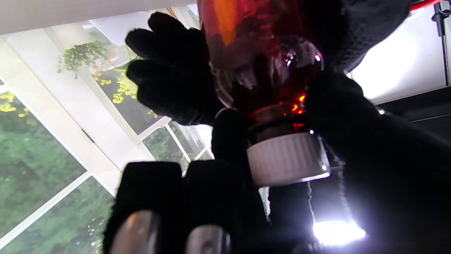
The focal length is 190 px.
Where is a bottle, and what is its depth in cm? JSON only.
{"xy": [266, 57], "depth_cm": 9.2}
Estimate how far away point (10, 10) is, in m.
0.29
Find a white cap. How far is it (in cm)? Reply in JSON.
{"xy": [289, 161], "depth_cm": 8.1}
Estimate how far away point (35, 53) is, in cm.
36.7
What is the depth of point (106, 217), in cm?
43.4
